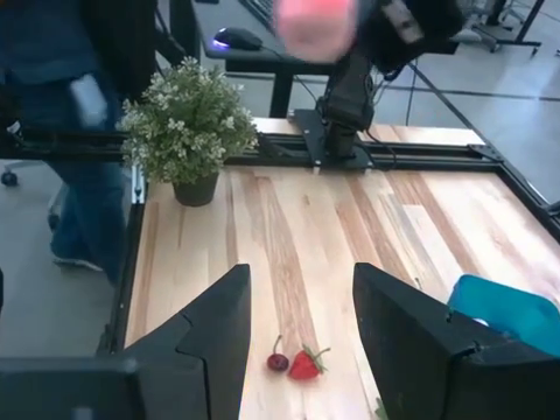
Which sideways move, left or right, gets the gripper away from the red strawberry seen at column 308, row 368? left
Hey, is the fruit seen at column 278, row 362 more than 900 mm away from the gripper's fingertips if you measure in a straight line? No
